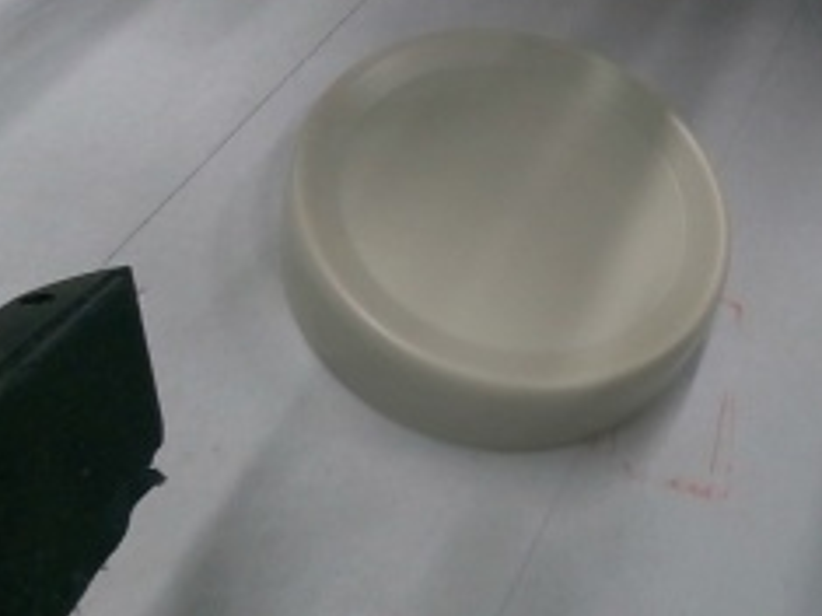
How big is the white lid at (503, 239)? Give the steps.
Actual size ≈ 7.9 cm
Edge pixels: (292, 239), (725, 239)
Apparent size = 725 − 292 = 433 px
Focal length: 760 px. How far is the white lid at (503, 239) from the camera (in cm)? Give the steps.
Distance = focal length × actual size / apparent size = 760 × 7.9 / 433 = 13.9 cm
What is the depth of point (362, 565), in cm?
12.3
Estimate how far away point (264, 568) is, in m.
0.120
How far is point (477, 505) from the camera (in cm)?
13.1
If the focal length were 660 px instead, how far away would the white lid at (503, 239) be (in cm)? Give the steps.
Distance = focal length × actual size / apparent size = 660 × 7.9 / 433 = 12.0 cm
